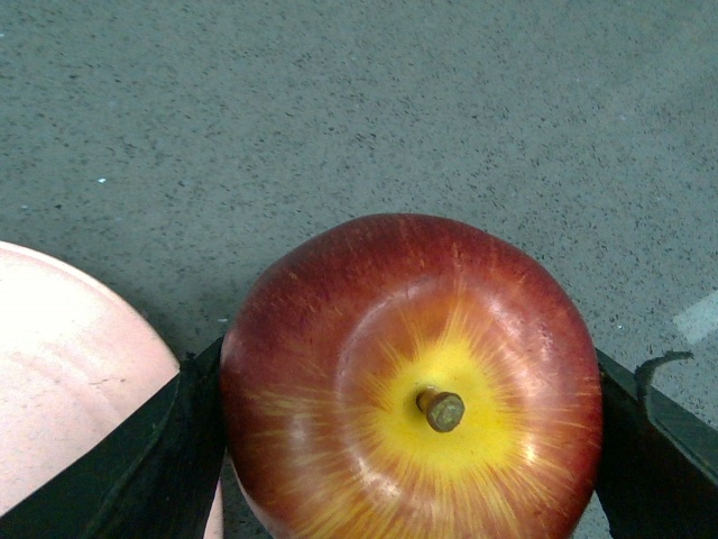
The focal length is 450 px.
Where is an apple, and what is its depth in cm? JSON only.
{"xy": [410, 382], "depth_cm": 7.3}
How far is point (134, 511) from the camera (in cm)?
6.3
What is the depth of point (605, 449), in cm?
8.4
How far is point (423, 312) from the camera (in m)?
0.074
